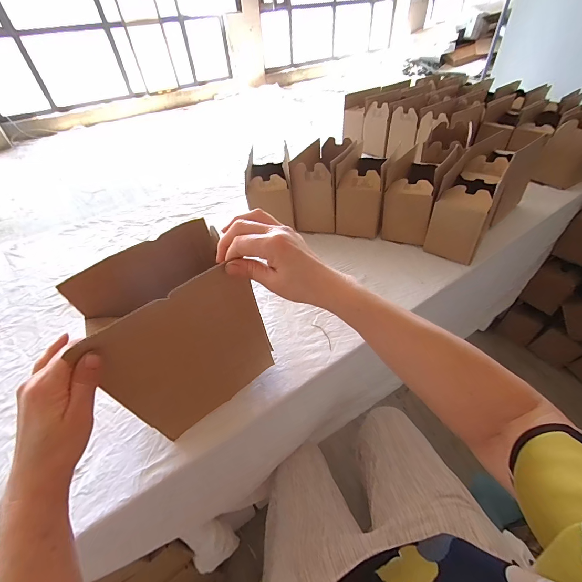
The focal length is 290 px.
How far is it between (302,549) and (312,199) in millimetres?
705

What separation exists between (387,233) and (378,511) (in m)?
0.61

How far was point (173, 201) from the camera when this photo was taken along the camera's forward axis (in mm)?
985

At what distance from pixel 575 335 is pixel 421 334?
4.012 feet

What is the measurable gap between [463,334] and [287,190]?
3.535 feet

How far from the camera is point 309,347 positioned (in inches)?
20.99

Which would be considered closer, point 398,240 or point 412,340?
point 412,340

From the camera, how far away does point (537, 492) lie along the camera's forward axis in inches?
9.11

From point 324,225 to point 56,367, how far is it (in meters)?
0.65

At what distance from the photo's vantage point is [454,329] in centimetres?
128.8

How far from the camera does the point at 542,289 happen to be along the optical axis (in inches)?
44.62

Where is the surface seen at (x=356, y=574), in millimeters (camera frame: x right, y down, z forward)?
(84, 366, 377)

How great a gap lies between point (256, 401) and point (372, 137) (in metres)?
1.14

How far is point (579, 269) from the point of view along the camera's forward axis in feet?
3.33

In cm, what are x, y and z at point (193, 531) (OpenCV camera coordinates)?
(-18.8, 46.3, 56.3)

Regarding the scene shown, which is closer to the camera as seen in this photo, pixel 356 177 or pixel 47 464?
pixel 47 464

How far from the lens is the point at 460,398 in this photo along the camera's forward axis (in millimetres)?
294

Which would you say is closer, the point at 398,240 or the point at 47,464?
the point at 47,464

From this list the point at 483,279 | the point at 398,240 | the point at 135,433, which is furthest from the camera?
the point at 483,279

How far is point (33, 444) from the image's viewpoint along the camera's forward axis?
237mm

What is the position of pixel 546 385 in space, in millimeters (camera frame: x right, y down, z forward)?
(1097, 406, 1259)

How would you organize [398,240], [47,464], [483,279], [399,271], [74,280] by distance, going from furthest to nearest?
[483,279], [398,240], [399,271], [74,280], [47,464]

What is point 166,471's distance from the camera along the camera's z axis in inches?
15.48
